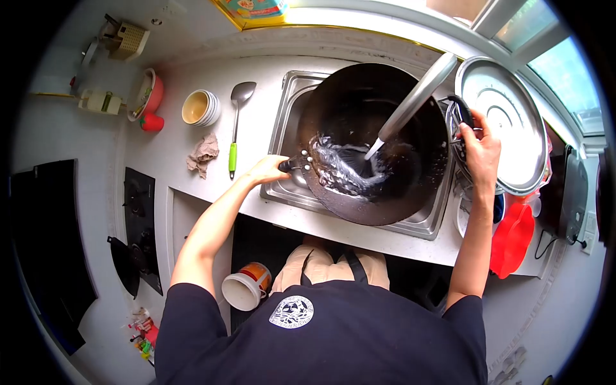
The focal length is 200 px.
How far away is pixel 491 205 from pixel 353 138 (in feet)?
1.17

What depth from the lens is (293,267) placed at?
55.6 cm

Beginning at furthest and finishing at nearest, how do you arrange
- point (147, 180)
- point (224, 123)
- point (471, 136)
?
point (147, 180)
point (224, 123)
point (471, 136)

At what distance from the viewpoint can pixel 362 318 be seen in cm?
22.5

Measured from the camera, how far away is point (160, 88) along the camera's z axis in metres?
0.60

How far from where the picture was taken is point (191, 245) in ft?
0.97

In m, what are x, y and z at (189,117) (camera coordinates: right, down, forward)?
(-0.414, -0.269, 0.544)

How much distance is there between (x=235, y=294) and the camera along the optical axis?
1274 millimetres

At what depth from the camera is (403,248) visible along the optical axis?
0.55 metres

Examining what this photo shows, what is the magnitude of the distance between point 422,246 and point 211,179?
2.497 ft

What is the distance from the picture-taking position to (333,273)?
0.47m

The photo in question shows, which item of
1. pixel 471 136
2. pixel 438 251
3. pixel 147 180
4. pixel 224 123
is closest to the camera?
pixel 471 136

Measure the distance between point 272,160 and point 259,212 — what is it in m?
0.22

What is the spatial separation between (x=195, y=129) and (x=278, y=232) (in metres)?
1.22

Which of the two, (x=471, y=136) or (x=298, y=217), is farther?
(x=298, y=217)

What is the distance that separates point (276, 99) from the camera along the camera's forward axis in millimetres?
575

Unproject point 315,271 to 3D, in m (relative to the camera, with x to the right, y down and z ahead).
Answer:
(0.011, 0.191, 0.475)

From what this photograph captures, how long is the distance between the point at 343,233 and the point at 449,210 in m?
0.35

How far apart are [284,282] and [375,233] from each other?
0.30 meters

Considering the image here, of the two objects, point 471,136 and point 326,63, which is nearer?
point 471,136

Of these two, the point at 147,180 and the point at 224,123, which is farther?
the point at 147,180

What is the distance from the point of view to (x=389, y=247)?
21.96 inches

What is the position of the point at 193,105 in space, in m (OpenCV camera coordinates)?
(-0.407, -0.314, 0.544)
